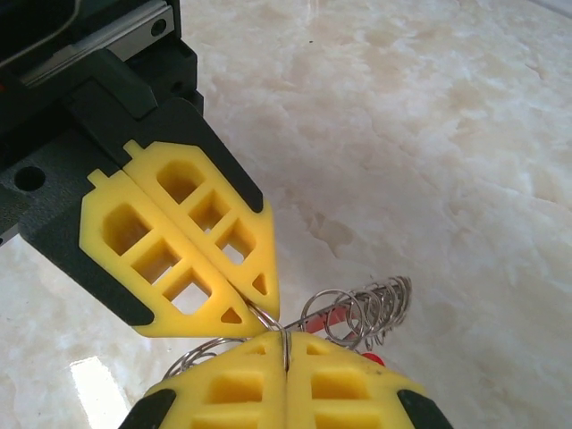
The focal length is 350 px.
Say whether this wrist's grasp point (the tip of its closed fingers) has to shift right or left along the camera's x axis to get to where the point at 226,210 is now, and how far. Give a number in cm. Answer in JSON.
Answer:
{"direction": "left", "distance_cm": 1.9}

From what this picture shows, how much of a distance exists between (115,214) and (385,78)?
0.373 m

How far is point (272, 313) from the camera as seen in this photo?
107mm

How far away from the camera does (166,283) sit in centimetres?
9.3

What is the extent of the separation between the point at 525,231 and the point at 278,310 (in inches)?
10.65

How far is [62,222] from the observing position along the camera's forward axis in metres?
0.084

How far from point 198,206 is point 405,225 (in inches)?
9.20

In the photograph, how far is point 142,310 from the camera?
9.1 centimetres

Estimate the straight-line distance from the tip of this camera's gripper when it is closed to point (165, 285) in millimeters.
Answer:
37

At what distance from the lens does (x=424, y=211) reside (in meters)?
0.304

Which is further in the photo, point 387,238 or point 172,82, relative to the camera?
point 387,238

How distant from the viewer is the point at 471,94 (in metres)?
0.373

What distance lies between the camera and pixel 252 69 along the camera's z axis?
411 millimetres

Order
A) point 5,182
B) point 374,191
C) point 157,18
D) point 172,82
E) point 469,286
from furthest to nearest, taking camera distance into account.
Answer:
point 374,191 → point 469,286 → point 172,82 → point 157,18 → point 5,182

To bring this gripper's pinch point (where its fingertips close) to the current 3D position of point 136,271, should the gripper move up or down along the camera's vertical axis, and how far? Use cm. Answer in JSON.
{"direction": "up", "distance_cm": 2.1}

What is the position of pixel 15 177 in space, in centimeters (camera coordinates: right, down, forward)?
(-6.5, -1.0, 8.4)

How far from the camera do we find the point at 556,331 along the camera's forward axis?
0.249 m

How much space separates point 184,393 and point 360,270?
230mm

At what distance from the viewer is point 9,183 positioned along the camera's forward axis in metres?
0.083

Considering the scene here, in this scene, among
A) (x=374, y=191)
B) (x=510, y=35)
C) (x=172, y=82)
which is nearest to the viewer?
(x=172, y=82)

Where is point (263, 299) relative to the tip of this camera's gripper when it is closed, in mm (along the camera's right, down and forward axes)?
(-8, -11, 13)

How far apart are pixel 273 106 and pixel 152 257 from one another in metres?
0.310

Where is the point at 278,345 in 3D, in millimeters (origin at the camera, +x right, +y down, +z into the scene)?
(-2, 30, 82)

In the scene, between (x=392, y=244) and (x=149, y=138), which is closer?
(x=149, y=138)

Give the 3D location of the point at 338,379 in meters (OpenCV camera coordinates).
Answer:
(0.011, 0.033, 0.072)

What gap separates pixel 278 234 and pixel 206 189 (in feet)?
0.660

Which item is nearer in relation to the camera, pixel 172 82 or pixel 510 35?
pixel 172 82
